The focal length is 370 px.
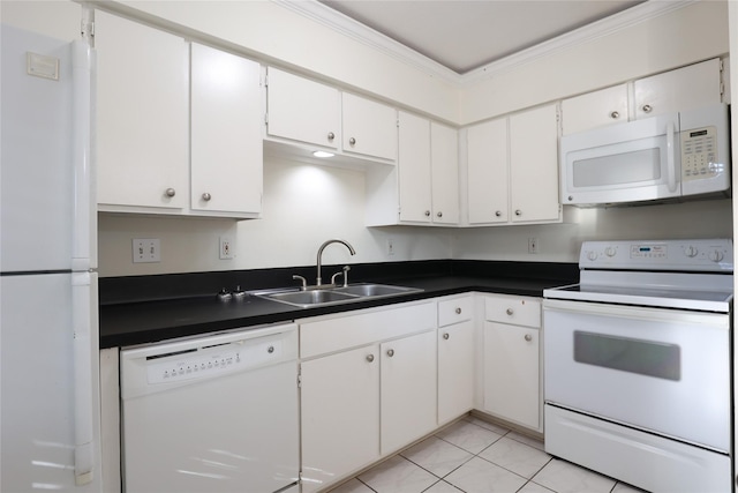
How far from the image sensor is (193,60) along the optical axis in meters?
1.57

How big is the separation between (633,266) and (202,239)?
91.8 inches

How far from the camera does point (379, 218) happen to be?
2.56 meters

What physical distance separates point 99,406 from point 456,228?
2622 mm

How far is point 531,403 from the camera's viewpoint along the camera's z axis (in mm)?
2141

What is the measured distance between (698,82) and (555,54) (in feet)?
2.54

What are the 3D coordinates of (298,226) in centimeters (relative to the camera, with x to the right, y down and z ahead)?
(-43, -12, 228)

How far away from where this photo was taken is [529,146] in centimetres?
249

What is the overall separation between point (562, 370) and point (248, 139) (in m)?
1.96

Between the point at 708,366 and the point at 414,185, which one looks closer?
the point at 708,366

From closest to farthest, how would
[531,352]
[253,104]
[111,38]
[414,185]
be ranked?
[111,38] < [253,104] < [531,352] < [414,185]

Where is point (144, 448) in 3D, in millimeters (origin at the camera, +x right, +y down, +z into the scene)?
(-707, 636, 1170)

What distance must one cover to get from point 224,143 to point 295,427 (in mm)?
1254

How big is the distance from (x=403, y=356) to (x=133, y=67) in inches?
68.7

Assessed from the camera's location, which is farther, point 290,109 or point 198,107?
point 290,109

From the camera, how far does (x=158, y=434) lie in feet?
3.92

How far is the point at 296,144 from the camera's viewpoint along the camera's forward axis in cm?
191

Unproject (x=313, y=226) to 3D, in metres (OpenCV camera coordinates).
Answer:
(-0.35, -0.12, 2.35)

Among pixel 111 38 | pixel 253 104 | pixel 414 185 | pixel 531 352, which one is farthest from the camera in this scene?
pixel 414 185

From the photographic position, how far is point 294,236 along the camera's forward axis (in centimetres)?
226

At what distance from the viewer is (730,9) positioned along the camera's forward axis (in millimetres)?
1304

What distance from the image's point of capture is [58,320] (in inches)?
35.5
